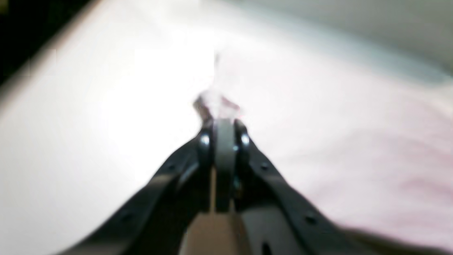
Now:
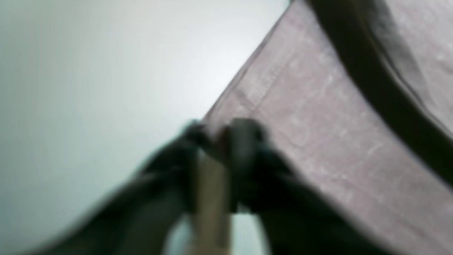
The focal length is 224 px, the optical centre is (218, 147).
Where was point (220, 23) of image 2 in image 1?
[85, 208]
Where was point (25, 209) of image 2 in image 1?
out of view
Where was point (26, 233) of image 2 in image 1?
out of view
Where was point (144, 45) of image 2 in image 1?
[50, 233]
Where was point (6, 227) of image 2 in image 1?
out of view
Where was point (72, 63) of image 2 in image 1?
[17, 254]
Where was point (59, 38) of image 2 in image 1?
[10, 245]
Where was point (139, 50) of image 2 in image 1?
[47, 237]
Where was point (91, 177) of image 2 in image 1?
out of view
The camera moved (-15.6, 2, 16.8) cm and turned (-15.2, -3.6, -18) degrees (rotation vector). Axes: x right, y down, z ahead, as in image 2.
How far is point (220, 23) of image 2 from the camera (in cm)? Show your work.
In image 1: (85, 208)
Lens distortion: small
Corrected for the turn = (85, 208) rotated by (15.2, 3.6, 18) degrees = (102, 108)
Shift in x = 102 − 220 = -118 px
Pixels from centre = 102 − 218 = -116 px
Depth = (focal length × move right − pixels from centre × move ahead) ÷ shift = (224 × (-15.6) − (-116) × 16.8) ÷ (-118) = (-3494.4 − (-1948.8)) ÷ (-118) = -1545.6 ÷ (-118) = 13.1 cm
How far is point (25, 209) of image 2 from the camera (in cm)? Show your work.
In image 1: out of view, so can't triangulate
Depth ≈ 9.6 cm
